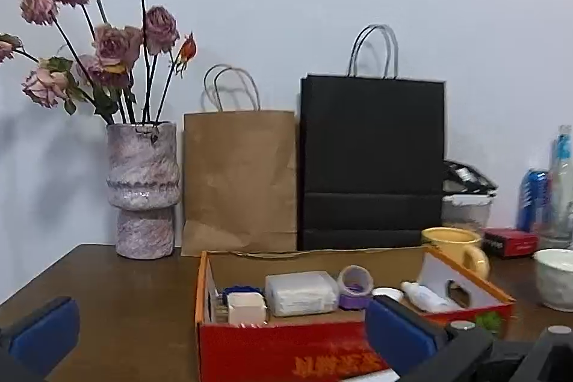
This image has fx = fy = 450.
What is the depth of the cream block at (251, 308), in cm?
52.1
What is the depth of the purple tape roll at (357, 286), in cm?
59.7
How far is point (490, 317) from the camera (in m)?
0.382
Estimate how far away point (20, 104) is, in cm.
87.5
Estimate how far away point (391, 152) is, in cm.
72.2
